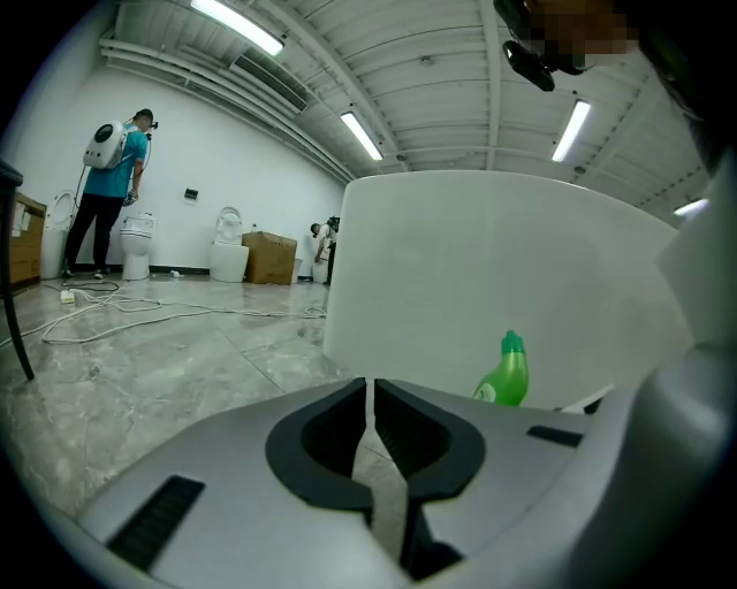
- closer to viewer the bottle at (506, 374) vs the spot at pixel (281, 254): The bottle at (506, 374)
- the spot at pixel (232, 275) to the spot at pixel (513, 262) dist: 240 centimetres
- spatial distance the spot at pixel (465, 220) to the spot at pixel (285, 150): 376 centimetres
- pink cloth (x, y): No pink cloth visible
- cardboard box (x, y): (267, 257)
